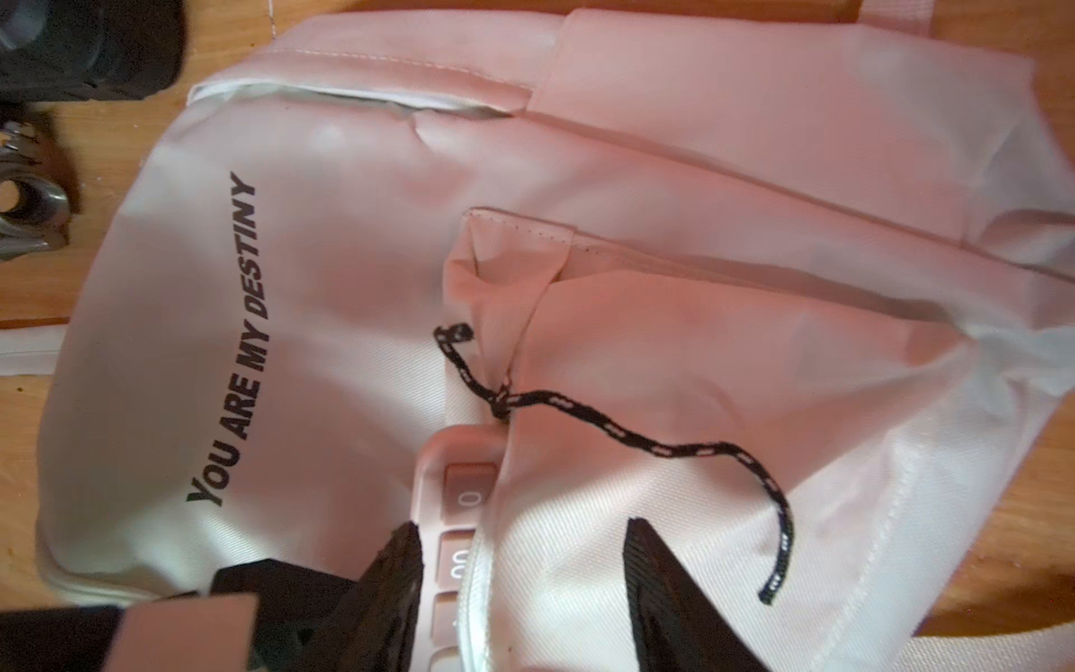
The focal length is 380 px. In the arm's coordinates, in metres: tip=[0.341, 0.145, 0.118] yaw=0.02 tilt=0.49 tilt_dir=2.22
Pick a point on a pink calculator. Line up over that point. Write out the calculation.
Pink calculator: at (449, 484)
Spot straight below the gripper: (539, 501)
Offset right in the picture ≈ -0.024 m
Offset up in the picture ≈ 0.006 m
Picture right, in the arm's axes = (cos(yaw), sin(yaw)) = (cos(0.02), sin(0.02)) = (1.000, 0.020)
Picture up, in the arm's axes = (-sin(yaw), cos(yaw)) = (-0.020, 1.000)
Move = offset right × picture right + offset up × picture up = -0.024 × (1.000, 0.020) + 0.006 × (-0.020, 1.000) = (-0.024, 0.006) m
Target = tip + move = (0.341, 0.145) + (-0.024, 0.006) = (0.317, 0.151) m
Length of the move = √((-0.024)² + 0.006²) = 0.025 m
Lined up to begin with (within 0.02 m)? 0.025 ≥ 0.02, so no
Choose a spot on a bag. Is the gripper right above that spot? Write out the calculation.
Bag: at (737, 229)
Spot straight below the gripper: (539, 501)
Offset right in the picture ≈ 0.062 m
Offset up in the picture ≈ 0.079 m
Picture right, in the arm's axes = (cos(yaw), sin(yaw)) = (cos(0.02), sin(0.02)) = (1.000, 0.020)
Picture up, in the arm's axes = (-sin(yaw), cos(yaw)) = (-0.020, 1.000)
Move = offset right × picture right + offset up × picture up = 0.062 × (1.000, 0.020) + 0.079 × (-0.020, 1.000) = (0.060, 0.080) m
Target = tip + move = (0.341, 0.145) + (0.060, 0.080) = (0.401, 0.225) m
Length of the move = √(0.060² + 0.080²) = 0.100 m
Lined up (within 0.02 m)? 0.100 ≥ 0.02, so no
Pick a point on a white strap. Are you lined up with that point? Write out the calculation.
White strap: at (942, 652)
Spot straight below the gripper: (539, 501)
Offset right in the picture ≈ 0.148 m
Offset up in the picture ≈ -0.079 m
Picture right, in the arm's axes = (cos(yaw), sin(yaw)) = (cos(0.02), sin(0.02)) = (1.000, 0.020)
Picture up, in the arm's axes = (-sin(yaw), cos(yaw)) = (-0.020, 1.000)
Move = offset right × picture right + offset up × picture up = 0.148 × (1.000, 0.020) + (-0.079) × (-0.020, 1.000) = (0.150, -0.076) m
Target = tip + move = (0.341, 0.145) + (0.150, -0.076) = (0.491, 0.069) m
Length of the move = √(0.150² + (-0.076)²) = 0.168 m
Lined up (within 0.02 m)? 0.168 ≥ 0.02, so no
